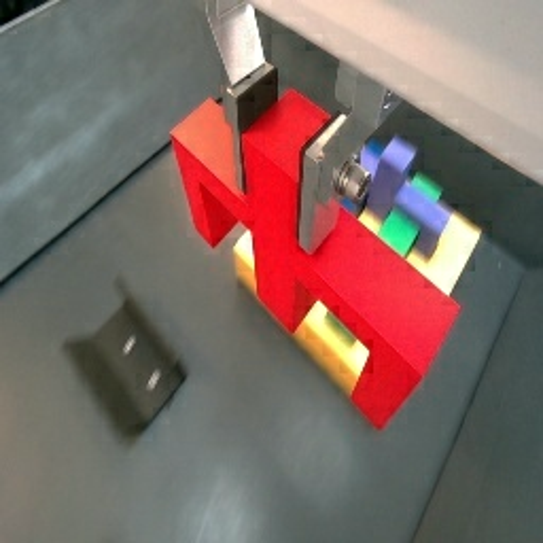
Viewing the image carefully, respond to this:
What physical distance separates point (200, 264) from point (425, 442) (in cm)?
33.3

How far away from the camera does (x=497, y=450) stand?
13.41 inches

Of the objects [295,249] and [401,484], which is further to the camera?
[401,484]

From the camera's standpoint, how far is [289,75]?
64.2 cm

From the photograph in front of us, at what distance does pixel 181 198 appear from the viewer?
525 mm

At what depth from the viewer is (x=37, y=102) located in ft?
1.547

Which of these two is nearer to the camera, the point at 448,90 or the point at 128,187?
the point at 448,90

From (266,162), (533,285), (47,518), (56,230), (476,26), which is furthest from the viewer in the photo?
(56,230)

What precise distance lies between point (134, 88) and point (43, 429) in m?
0.400

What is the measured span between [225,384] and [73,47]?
441mm

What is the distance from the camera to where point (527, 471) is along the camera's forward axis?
0.313 meters

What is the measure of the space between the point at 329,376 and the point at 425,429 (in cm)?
11.8

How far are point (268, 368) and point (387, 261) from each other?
0.290 metres

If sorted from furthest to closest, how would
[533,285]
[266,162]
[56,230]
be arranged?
[56,230], [533,285], [266,162]

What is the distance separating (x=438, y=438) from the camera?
382 mm

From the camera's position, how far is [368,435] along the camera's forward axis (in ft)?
1.255

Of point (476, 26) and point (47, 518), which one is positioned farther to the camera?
point (47, 518)

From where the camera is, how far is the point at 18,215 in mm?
466

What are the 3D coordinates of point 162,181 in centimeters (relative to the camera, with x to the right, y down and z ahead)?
(-16.8, -11.0, 54.0)

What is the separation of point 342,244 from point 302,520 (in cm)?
28.6

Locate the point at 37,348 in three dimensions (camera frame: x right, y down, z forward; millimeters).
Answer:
(-294, 75, 423)

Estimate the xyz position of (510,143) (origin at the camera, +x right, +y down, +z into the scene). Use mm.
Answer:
(45, -18, 60)

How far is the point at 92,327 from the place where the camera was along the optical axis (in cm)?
43.6
